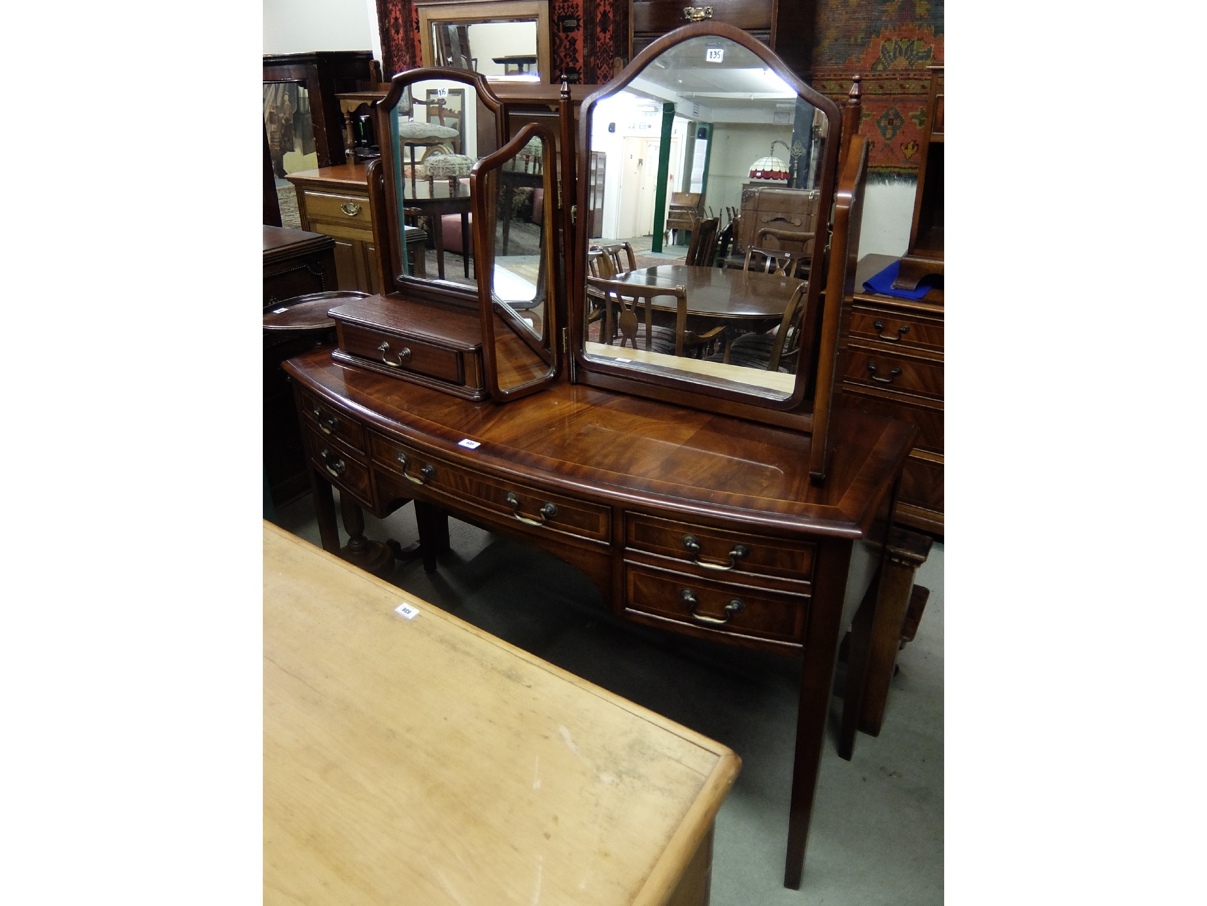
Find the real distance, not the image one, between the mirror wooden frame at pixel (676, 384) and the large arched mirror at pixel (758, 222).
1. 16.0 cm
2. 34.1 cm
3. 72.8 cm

2. 34.1 cm

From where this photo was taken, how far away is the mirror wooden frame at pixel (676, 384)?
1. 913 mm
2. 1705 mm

2. 1705 mm

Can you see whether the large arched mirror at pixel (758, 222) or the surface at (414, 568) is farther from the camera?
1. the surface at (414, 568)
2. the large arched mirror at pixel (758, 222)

1. the surface at (414, 568)

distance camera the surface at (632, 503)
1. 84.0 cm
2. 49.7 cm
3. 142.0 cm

3. 142.0 cm

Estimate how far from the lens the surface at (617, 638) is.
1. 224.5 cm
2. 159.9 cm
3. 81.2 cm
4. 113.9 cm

1. 224.5 cm

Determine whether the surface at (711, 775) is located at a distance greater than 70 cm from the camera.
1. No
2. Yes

2. Yes

